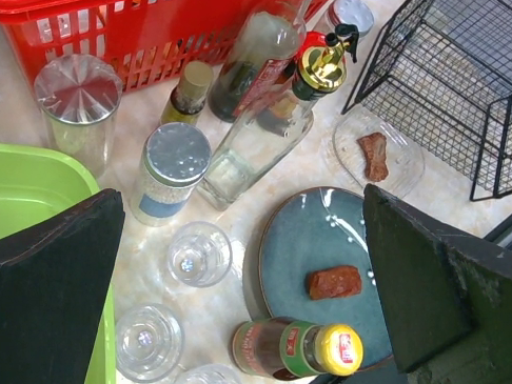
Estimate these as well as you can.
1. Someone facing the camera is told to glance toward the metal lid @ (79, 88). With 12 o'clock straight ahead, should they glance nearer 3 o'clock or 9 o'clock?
3 o'clock
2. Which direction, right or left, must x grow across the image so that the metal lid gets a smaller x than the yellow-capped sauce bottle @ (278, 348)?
Right
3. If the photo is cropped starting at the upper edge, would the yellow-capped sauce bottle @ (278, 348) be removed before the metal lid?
No
